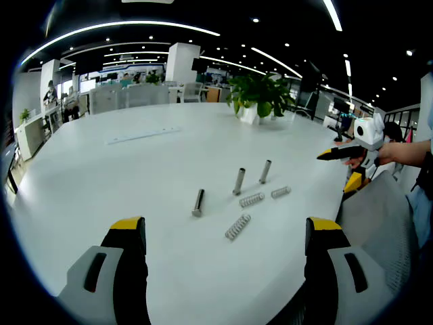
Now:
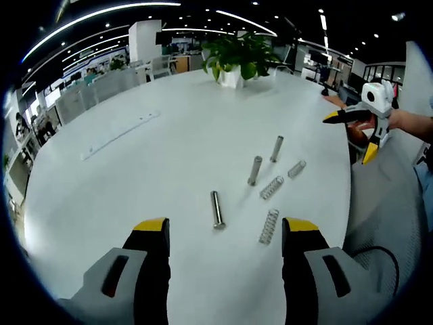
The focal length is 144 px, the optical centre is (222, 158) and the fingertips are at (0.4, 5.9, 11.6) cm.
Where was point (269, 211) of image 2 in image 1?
[242, 215]
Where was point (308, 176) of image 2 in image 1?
[289, 200]
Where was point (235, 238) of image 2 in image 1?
[206, 227]
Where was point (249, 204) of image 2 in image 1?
[228, 207]
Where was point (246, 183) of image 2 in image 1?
[231, 193]
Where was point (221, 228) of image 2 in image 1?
[197, 216]
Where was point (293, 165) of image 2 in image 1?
[278, 188]
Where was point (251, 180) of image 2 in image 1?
[236, 191]
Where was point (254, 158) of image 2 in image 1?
[239, 169]
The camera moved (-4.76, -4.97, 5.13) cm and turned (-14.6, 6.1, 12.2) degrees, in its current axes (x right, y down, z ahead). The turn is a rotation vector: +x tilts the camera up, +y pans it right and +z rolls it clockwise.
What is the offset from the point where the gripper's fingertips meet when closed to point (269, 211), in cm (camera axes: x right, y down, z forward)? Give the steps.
Match in image 1: (242, 215)
Lens distortion: small
With the camera's turn undone = (242, 215) rotated by (14.6, -6.1, -12.2) degrees = (233, 172)
Shift in y = 172 − 211 = -39 px
Pixels from centre = 172 − 158 = 14 px
Depth = (focal length × move down − pixels from centre × move ahead) ÷ shift = (144 × (-4.97) − 14 × 5.13) ÷ (-39) = (-715.68 − 71.82) ÷ (-39) = -787.5 ÷ (-39) = 20.2 cm
Right of the camera ≈ 7.3 cm
Down from the camera ≈ 8.2 cm
Offset = (right, down, depth) − fingertips = (7.3, 8.2, 20.2) − (0.4, 5.9, 11.6) = (6.9, 2.3, 8.6) cm
Would closing now pinch that exact spot? no
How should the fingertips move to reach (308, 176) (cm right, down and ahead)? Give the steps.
Match in image 1: (289, 200)
Lens distortion: too large to triangulate
Estimated depth ≈ 25.4 cm
Right of the camera ≈ 17.5 cm
Down from the camera ≈ 3.7 cm
Offset = (right, down, depth) − fingertips = (17.5, 3.7, 25.4) − (0.4, 5.9, 11.6) = (17.1, -2.2, 13.8) cm
Would closing now pinch that exact spot? no
